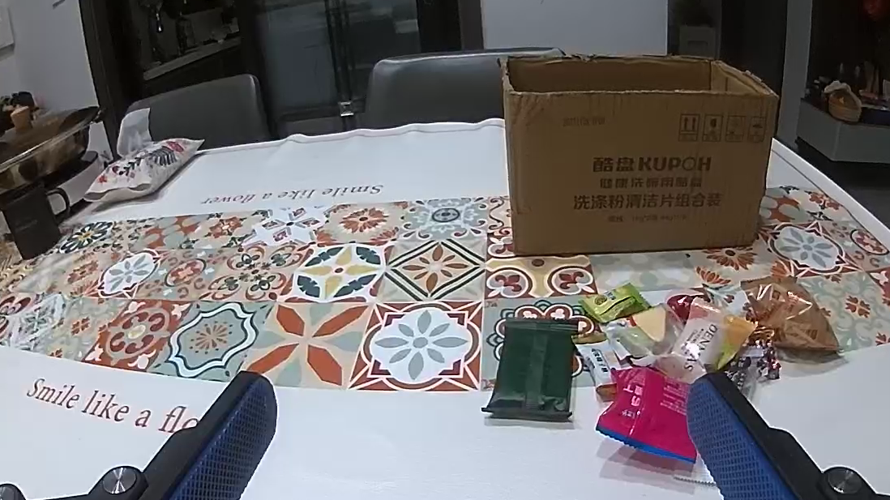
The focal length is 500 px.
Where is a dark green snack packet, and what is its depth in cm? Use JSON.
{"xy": [534, 376], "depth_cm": 30.1}
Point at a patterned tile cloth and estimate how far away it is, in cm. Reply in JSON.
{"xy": [354, 296], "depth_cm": 40.9}
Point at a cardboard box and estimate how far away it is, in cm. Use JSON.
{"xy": [606, 138], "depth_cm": 37.6}
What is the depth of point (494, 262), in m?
0.437
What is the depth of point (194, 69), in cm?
217.9
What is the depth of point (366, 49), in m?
1.581
